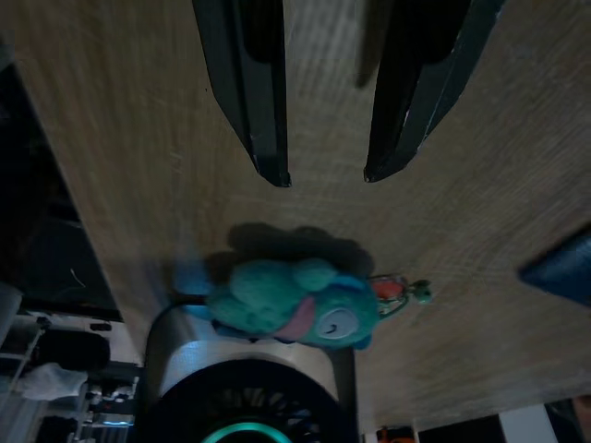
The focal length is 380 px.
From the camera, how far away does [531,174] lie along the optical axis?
5.78 inches

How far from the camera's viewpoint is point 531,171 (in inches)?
5.70

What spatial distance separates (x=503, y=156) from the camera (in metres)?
0.137

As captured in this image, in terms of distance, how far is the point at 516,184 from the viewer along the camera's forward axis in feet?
0.507
